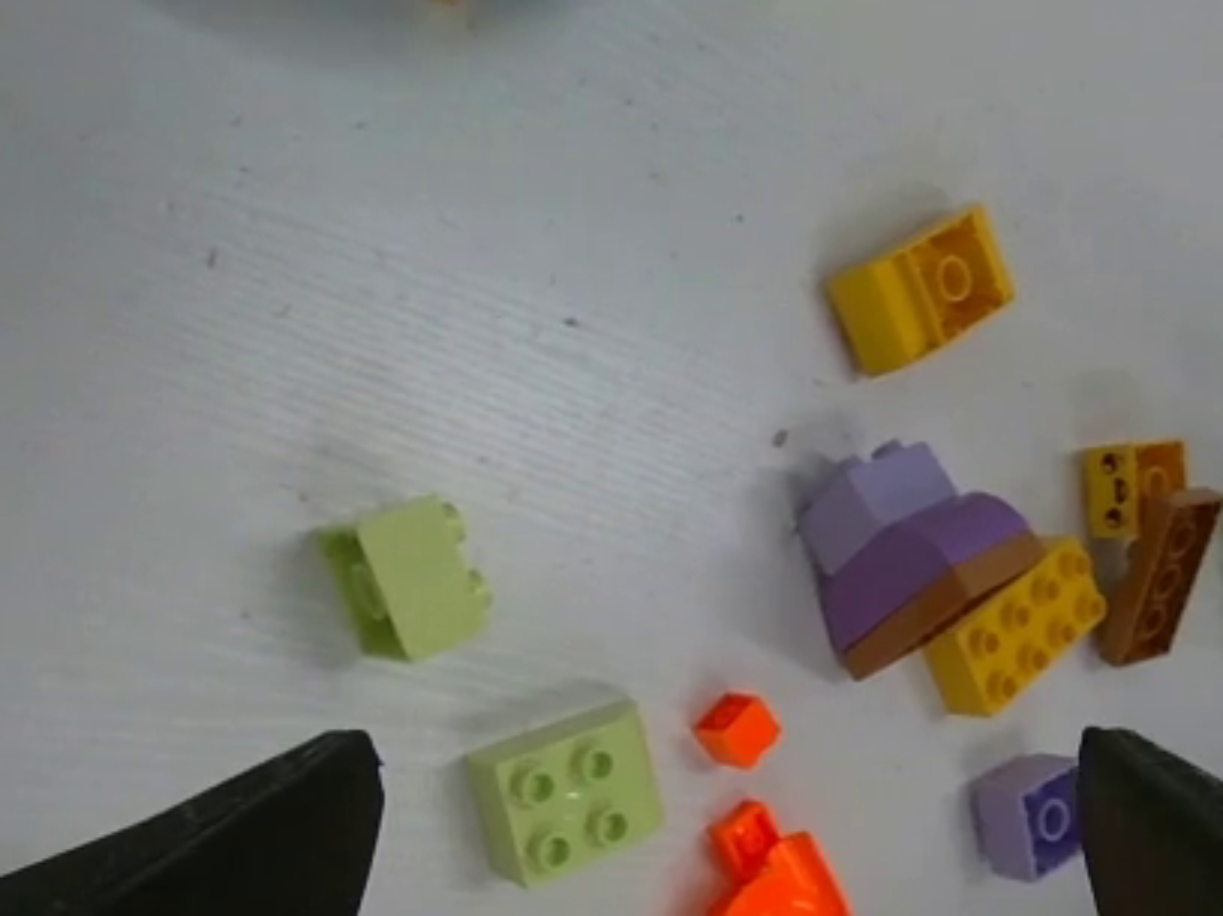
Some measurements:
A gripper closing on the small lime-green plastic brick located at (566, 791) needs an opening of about 4.2 centimeters.
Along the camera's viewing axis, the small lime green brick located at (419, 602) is 24.7 centimeters out.
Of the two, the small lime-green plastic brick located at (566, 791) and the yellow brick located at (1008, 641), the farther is the yellow brick.
